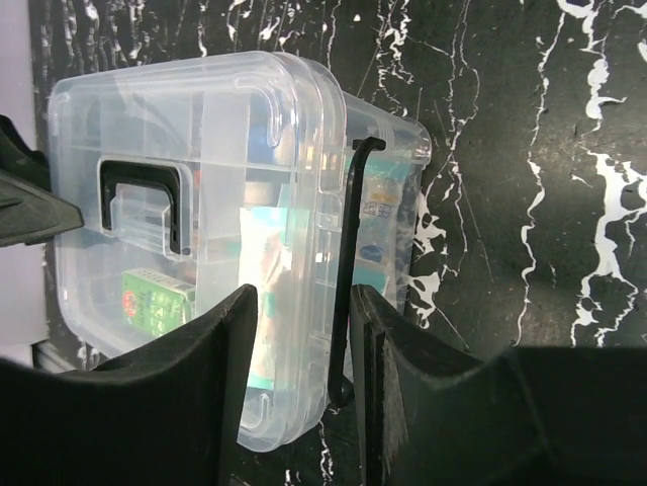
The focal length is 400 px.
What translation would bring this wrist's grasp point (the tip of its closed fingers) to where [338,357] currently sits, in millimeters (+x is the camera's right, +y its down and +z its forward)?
(13, 26, 5)

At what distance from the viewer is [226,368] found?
9.8cm

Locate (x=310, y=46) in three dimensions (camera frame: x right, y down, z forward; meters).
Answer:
(-0.010, -0.147, 0.291)

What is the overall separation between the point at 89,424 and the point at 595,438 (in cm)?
5.0

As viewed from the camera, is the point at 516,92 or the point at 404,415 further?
the point at 516,92

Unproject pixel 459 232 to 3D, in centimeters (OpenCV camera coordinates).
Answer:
(8.3, -0.9, 24.4)

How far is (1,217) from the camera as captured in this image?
0.756ft

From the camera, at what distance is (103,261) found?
0.243 m

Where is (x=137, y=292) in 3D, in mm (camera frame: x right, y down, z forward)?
(-106, 26, 226)

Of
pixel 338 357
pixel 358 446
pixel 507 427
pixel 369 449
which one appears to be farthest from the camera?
pixel 358 446

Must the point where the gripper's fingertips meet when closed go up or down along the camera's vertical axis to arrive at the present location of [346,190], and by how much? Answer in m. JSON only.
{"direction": "up", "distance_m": 0.038}

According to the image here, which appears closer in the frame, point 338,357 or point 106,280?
point 338,357

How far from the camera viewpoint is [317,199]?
151 millimetres

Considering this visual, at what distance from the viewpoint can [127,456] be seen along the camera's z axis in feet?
0.177

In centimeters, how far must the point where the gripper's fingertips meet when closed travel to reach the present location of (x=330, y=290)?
1.5

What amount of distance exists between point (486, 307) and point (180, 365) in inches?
8.24

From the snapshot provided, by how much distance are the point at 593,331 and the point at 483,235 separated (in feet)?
0.249

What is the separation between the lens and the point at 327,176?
152 mm

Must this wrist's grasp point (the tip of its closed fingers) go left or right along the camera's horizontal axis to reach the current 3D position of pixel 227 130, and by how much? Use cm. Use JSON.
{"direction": "left", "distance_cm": 3.2}

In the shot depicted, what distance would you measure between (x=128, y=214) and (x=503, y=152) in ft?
0.690

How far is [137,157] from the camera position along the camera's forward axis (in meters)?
0.203

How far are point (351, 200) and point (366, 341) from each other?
0.063m

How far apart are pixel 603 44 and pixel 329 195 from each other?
0.536ft

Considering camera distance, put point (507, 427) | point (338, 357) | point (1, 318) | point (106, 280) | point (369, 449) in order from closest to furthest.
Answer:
point (507, 427) < point (369, 449) < point (338, 357) < point (106, 280) < point (1, 318)

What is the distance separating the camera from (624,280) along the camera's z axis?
0.199 metres

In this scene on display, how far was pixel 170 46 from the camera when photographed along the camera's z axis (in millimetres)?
381

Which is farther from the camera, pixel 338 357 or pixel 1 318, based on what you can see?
pixel 1 318
